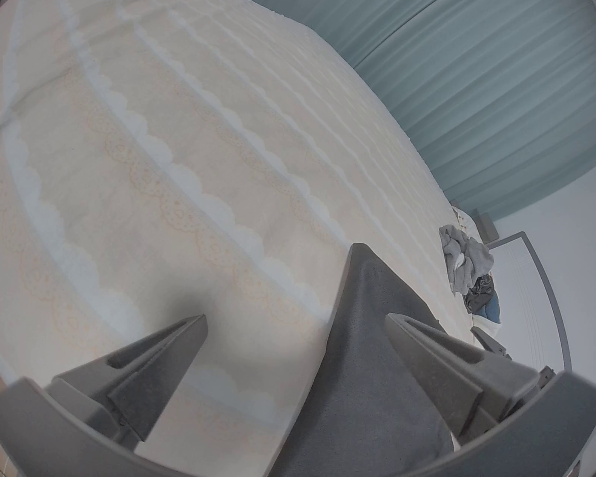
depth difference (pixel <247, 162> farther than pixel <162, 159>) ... 4.4 cm
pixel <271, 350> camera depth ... 10.8 cm
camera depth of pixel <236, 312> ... 10.4 cm
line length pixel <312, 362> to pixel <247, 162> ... 15.5 cm
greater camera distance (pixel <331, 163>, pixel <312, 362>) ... pixel <331, 163>
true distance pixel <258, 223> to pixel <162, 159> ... 7.7 cm
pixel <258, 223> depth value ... 13.4 cm
